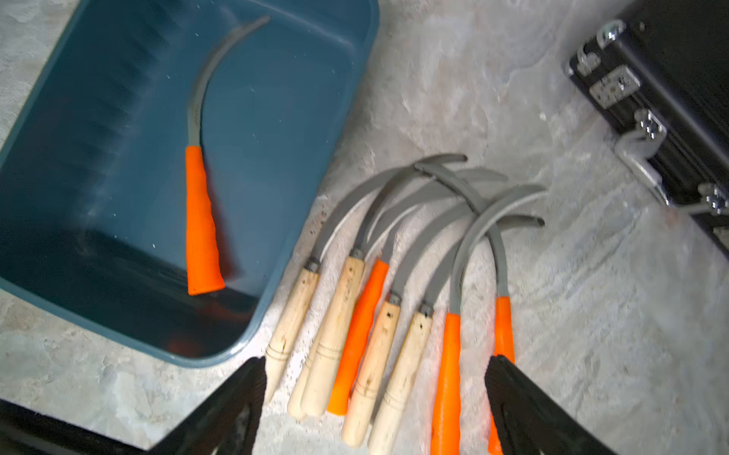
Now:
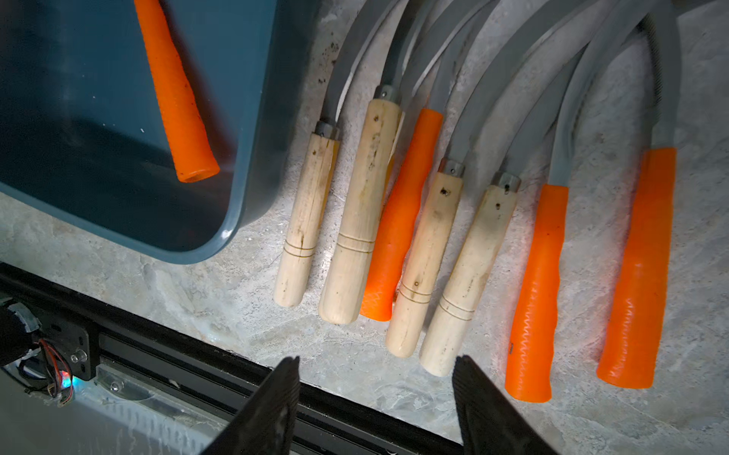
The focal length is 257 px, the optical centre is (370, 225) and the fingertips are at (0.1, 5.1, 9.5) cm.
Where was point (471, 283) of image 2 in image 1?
[405, 381]
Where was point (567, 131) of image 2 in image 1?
[457, 283]
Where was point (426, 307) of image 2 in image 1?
[374, 401]
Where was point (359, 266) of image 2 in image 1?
[331, 369]
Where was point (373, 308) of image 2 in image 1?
[334, 403]
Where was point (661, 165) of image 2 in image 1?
[504, 306]
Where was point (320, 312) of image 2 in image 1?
[293, 409]
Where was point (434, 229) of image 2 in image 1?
[382, 340]
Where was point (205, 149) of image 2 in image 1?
[216, 271]
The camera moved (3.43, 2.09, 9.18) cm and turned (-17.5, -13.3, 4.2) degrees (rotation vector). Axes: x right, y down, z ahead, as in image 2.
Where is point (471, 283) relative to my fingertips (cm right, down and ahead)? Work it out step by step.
Same point in image 1: (405, 381)
Lens distortion: small
Corrected for the turn = (405, 381) rotated by (17.5, 13.3, -4.2) degrees = (469, 289)
Disparity in y = 289 - 283 = 6 px, too small to triangulate
Depth: about 16.6 cm
Right of the camera: about 6.5 cm
Down from the camera: about 3.5 cm
From the fingertips = (right, down, depth) - fingertips = (6.5, 3.5, 16.6) - (0.1, 5.1, 9.5) = (6.4, -1.6, 7.1) cm
Between the fingers? no
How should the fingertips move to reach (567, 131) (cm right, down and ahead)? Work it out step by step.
Same point in image 1: (457, 283)
Lens distortion: small, but non-square pixels can throw off triangulation
Depth: about 15.5 cm
Right of the camera: about 11.9 cm
Down from the camera: about -5.3 cm
From the fingertips = (right, down, depth) - fingertips = (11.9, -5.3, 15.5) - (0.1, 5.1, 9.5) = (11.8, -10.4, 6.0) cm
Between the fingers? no
